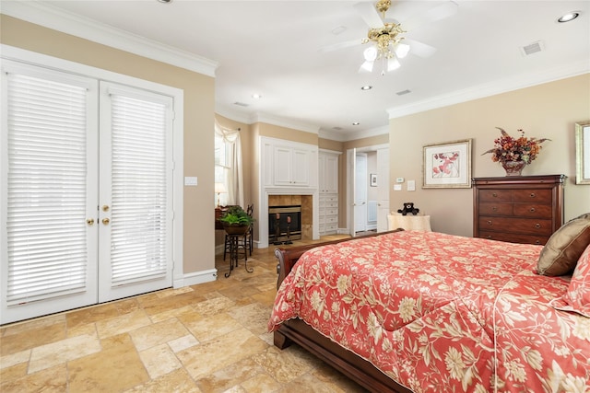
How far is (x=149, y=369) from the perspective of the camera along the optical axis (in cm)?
174

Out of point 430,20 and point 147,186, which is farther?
point 147,186

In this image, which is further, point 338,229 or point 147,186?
point 338,229

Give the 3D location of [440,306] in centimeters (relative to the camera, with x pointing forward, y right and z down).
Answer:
(113, 62, 47)

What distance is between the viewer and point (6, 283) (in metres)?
2.29

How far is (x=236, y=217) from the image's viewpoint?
3.79 metres

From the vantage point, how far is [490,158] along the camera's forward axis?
12.9 ft

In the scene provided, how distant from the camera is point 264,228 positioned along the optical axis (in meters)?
5.64

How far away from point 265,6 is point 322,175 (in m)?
5.03

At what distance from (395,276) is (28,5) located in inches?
145

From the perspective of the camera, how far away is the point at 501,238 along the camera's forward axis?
3.37 m

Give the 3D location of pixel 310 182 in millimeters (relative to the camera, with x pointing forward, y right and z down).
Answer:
(6438, 371, -337)

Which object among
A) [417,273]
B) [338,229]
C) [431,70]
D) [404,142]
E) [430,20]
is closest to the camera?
[417,273]

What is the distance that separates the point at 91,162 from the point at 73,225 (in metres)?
0.65

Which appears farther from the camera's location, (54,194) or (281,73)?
(281,73)

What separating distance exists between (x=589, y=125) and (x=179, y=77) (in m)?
4.98

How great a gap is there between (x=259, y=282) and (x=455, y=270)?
100 inches

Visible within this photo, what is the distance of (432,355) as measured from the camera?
1.12 m

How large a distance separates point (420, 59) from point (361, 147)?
3.94 metres

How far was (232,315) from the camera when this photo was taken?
8.25ft

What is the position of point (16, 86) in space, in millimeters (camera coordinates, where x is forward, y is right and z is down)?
(2326, -2456, -966)

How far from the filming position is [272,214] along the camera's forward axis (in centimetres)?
601

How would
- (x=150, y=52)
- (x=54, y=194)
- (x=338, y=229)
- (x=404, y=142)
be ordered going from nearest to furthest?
1. (x=54, y=194)
2. (x=150, y=52)
3. (x=404, y=142)
4. (x=338, y=229)
